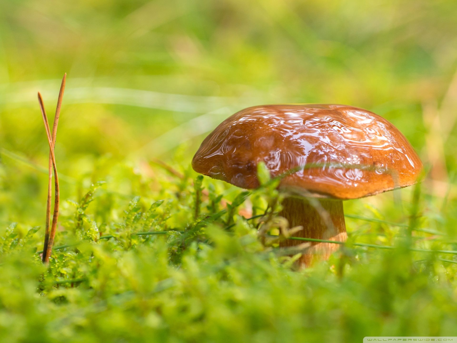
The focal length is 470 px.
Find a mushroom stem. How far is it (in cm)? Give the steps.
Pixel: (315, 226)
Edges: (302, 197), (328, 256)
Size in pixels = sqrt((328 - 302)**2 + (256 - 197)**2) = 64 px
Physical size ~ 1.8 cm
Distance = focal length * physical size / size in pixels = 470 * 1.8 / 64 = 13.2 cm
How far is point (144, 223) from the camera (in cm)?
13.9
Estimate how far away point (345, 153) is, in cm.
11.3
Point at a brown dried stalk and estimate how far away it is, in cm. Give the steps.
Pixel: (51, 166)
Edges: (47, 261), (65, 74)
Size in pixels = sqrt((65 - 47)**2 + (261 - 74)**2) = 188 px
Physical size ~ 5.0 cm
Distance = focal length * physical size / size in pixels = 470 * 5.0 / 188 = 12.5 cm
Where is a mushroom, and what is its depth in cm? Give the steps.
Pixel: (310, 163)
Edges: (199, 148), (418, 175)
Size in pixels = sqrt((418 - 199)**2 + (175 - 148)**2) = 221 px
Physical size ~ 5.4 cm
Distance = focal length * physical size / size in pixels = 470 * 5.4 / 221 = 11.5 cm
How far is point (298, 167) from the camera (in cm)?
11.0
